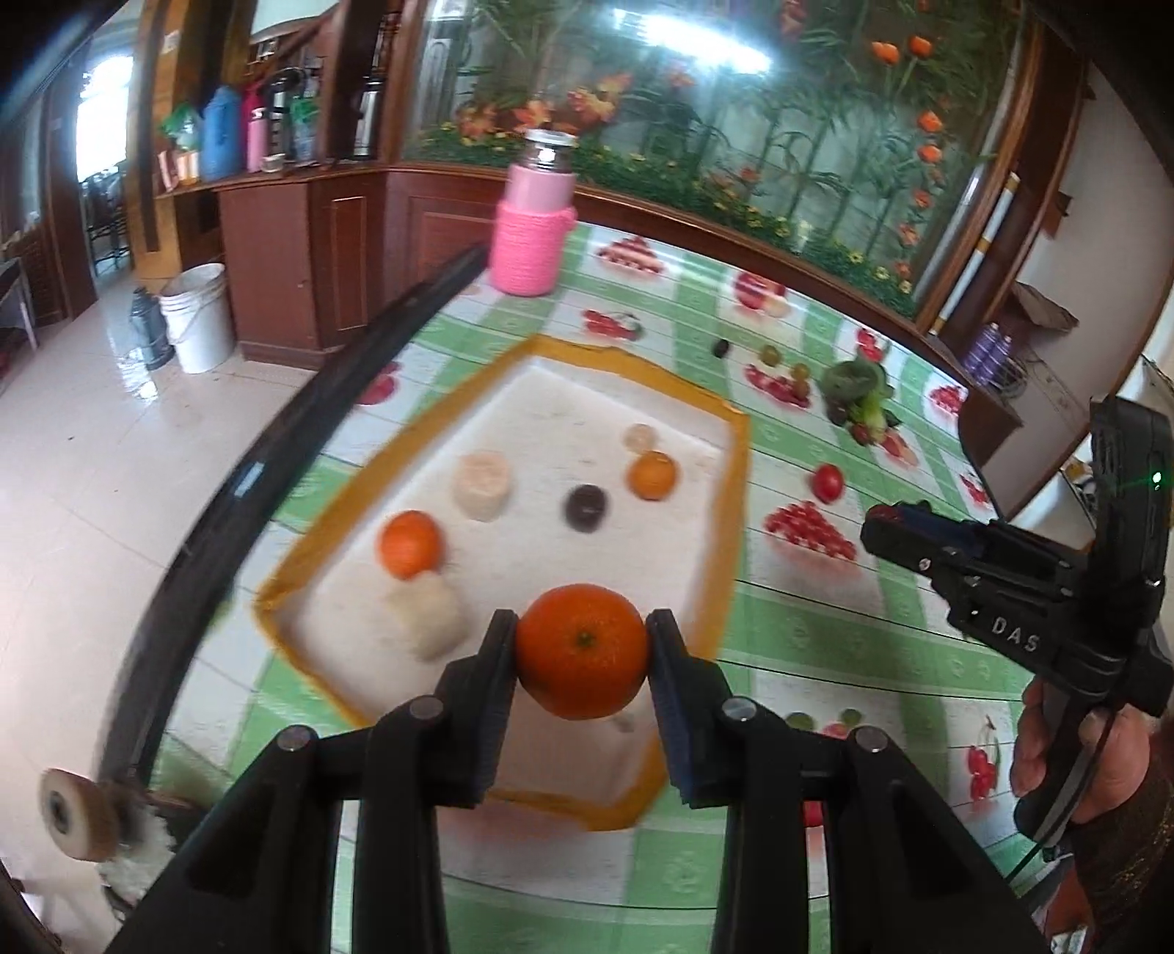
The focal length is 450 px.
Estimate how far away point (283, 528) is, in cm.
22.0
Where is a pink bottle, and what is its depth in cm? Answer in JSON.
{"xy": [531, 219], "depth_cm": 37.7}
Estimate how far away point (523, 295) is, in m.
0.448
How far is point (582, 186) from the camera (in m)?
1.020
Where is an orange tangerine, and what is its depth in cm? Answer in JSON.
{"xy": [580, 650], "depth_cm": 10.0}
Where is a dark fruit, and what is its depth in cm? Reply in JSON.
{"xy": [585, 507], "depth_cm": 25.9}
